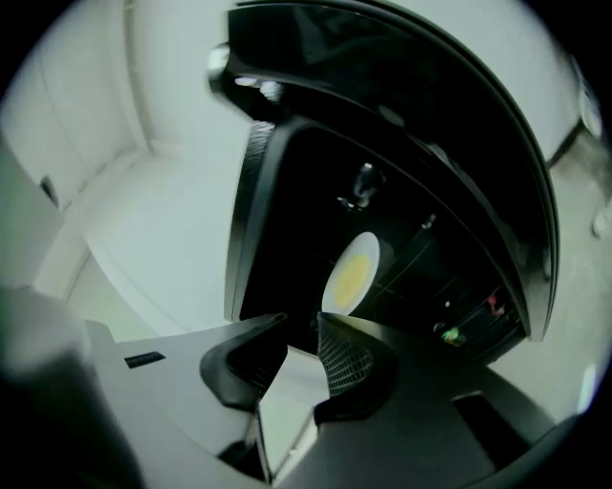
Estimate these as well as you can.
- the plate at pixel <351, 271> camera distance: 8.5 inches
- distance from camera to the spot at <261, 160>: 4.0 inches
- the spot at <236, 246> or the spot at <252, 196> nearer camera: the spot at <252, 196>
